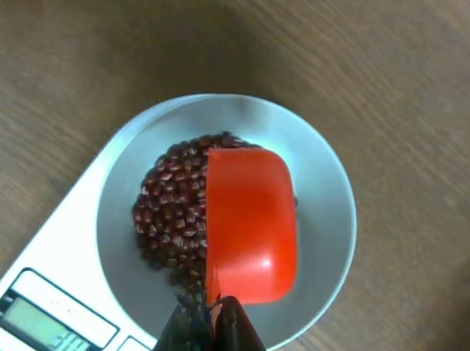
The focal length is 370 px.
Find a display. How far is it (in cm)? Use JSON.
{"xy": [24, 316], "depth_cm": 21.6}
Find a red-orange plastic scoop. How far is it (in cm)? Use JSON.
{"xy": [253, 255], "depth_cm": 11.7}
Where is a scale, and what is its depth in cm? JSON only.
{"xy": [52, 327], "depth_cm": 21.8}
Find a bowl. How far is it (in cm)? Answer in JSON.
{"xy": [194, 115], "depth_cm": 17.5}
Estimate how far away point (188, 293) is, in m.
0.200
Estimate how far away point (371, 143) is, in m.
0.266
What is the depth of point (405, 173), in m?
0.270
